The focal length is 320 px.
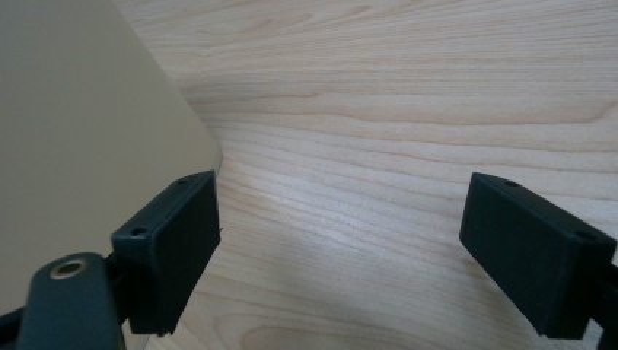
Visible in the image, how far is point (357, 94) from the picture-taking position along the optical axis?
176 mm

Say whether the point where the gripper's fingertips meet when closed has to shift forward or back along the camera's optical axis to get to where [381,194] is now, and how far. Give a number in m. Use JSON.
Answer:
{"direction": "forward", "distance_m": 0.020}

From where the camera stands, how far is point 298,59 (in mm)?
222

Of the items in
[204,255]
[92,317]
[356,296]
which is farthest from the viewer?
[356,296]

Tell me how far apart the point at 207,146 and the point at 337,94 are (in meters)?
0.08

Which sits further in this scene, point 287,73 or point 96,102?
point 287,73

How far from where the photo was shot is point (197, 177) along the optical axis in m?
0.09

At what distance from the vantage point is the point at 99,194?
0.10 metres

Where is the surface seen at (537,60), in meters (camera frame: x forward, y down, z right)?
(0.146, -0.053, 0.106)

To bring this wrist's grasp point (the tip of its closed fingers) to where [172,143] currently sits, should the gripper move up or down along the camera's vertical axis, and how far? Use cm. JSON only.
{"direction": "up", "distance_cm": 2.1}

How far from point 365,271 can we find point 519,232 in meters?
0.06

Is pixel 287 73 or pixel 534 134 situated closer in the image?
pixel 534 134

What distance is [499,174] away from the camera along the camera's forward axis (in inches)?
4.71

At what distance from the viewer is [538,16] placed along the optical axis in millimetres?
162

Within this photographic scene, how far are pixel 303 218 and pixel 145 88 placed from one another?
0.09 metres

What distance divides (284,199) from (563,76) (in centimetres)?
13.3

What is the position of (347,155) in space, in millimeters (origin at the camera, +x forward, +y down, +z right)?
(152, -9, 19)

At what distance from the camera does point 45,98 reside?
0.10m

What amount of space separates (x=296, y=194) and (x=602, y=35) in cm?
15.4

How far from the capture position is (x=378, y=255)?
11.8 cm

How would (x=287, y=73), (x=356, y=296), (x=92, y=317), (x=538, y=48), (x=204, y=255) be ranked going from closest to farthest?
1. (x=92, y=317)
2. (x=204, y=255)
3. (x=356, y=296)
4. (x=538, y=48)
5. (x=287, y=73)

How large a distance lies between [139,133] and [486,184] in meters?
0.13

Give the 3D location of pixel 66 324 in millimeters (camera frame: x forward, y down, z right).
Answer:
(46, 22, -36)

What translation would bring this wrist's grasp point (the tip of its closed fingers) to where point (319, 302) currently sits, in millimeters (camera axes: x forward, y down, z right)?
(3, 40, -5)

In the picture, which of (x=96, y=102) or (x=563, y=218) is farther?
(x=96, y=102)

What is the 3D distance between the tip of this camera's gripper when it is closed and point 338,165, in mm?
40

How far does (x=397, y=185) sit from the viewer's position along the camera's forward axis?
13.2 centimetres
